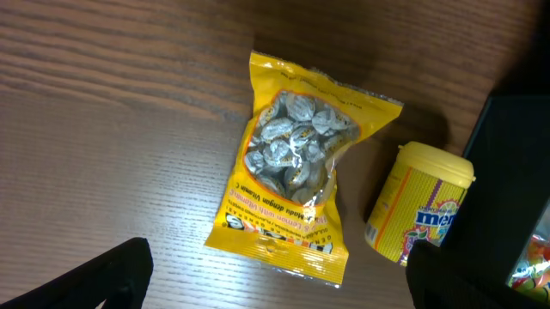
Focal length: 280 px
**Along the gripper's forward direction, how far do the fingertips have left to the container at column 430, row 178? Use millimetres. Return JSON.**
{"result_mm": 104}

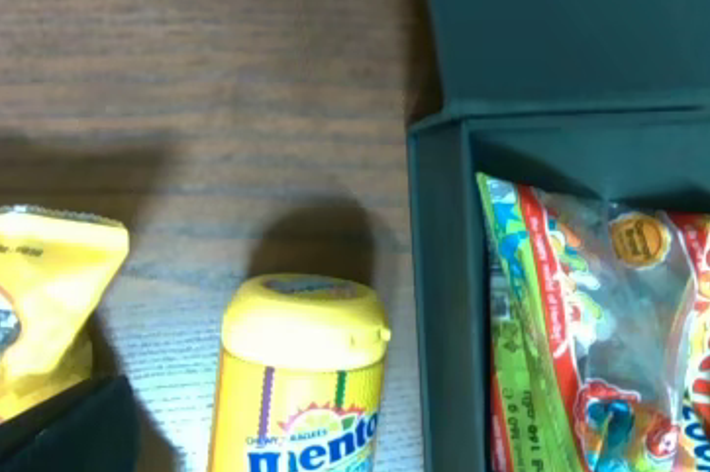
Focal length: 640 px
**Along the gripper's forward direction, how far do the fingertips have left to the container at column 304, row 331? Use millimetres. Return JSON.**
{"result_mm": 87}

